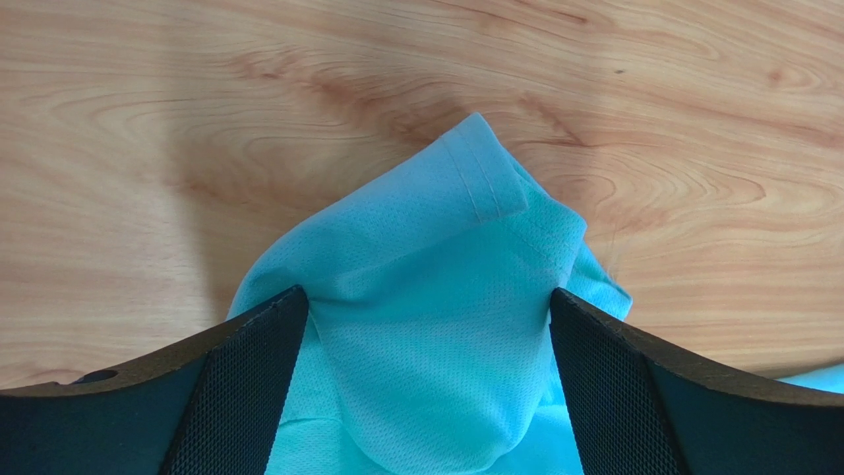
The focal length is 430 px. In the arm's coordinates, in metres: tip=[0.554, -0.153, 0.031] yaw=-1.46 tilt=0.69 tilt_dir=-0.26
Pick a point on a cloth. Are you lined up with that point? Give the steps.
Cloth: pixel (429, 262)
Spot straight below the gripper: (425, 296)
Offset right in the image ≈ 0.000 m
Offset up in the image ≈ 0.014 m
Image right, in the arm's axes = (cos(yaw), sin(yaw)) = (cos(-1.46), sin(-1.46)) = (0.111, -0.994)
Image up, in the arm's axes = (-sin(yaw), cos(yaw)) = (0.994, 0.111)
Move = offset right * image right + offset up * image up = 0.000 * (0.111, -0.994) + 0.014 * (0.994, 0.111) = (0.014, 0.002) m
New position = tip + move = (0.554, -0.153) + (0.014, 0.002) = (0.568, -0.151) m
Length of the move = sqrt(0.014^2 + 0.002^2) = 0.014 m
Lined up (within 0.02 m)? 0.014 < 0.02, so yes
